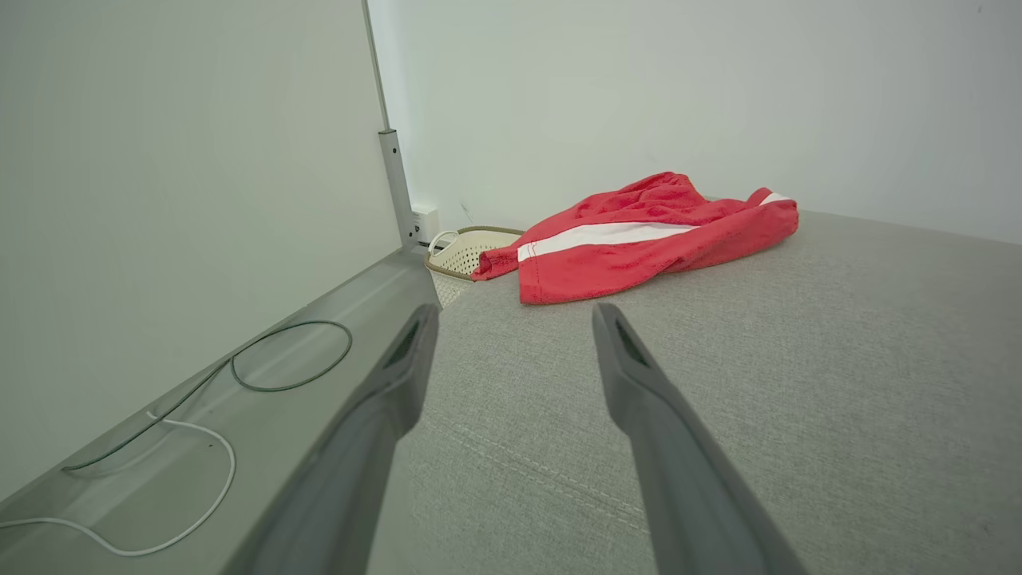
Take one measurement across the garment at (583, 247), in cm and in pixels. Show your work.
True size ≈ 32.5 cm
Edge pixels: (473, 278), (778, 194)
Apparent size = √((778 - 473)² + (278 - 194)²) = 316 px
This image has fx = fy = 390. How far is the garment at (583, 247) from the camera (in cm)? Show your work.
Distance = focal length × true size / apparent size = 390 × 32.5 / 316 = 40.1 cm
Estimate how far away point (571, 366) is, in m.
0.276
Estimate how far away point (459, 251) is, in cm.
94.6
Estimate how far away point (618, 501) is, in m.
0.210
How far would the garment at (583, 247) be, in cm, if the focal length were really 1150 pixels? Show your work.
Distance = focal length × true size / apparent size = 1150 × 32.5 / 316 = 118.3 cm
